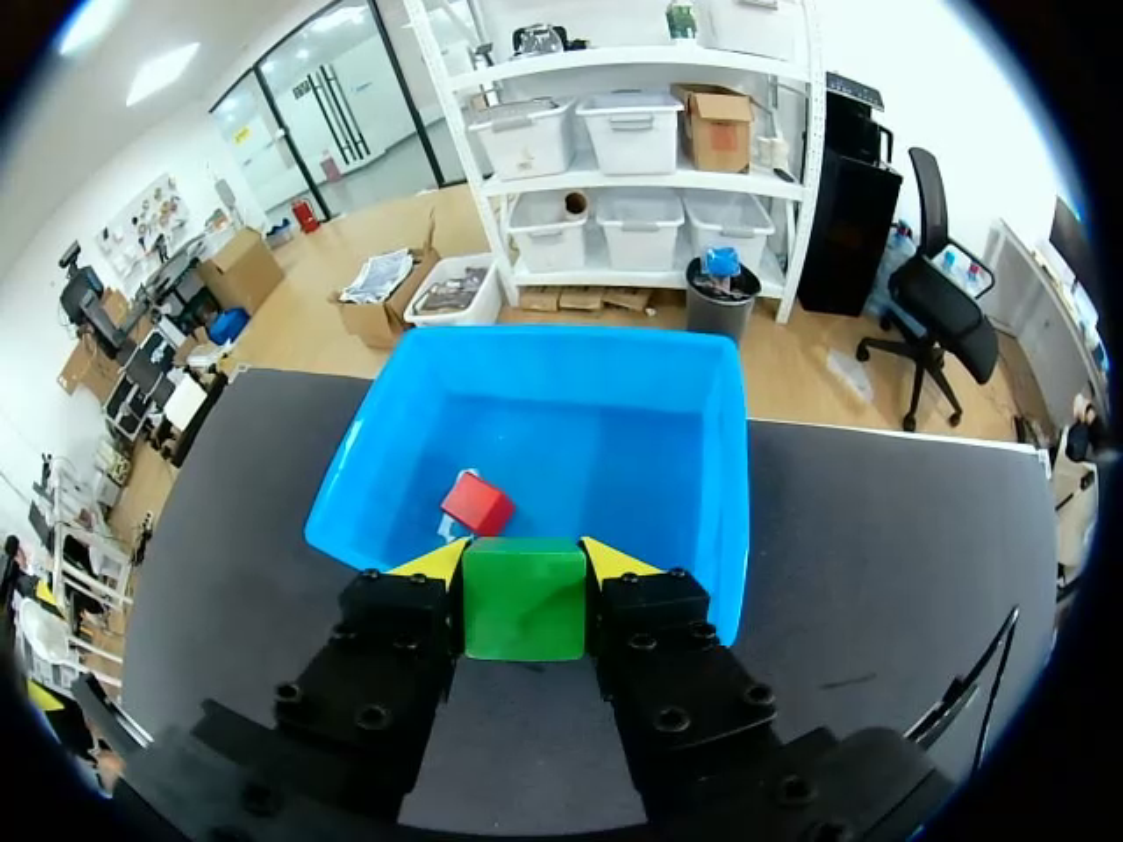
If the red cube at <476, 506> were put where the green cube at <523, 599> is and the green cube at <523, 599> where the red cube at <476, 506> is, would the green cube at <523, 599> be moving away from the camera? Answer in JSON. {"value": "yes"}
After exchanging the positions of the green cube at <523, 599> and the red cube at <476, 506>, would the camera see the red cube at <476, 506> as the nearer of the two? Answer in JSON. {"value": "yes"}
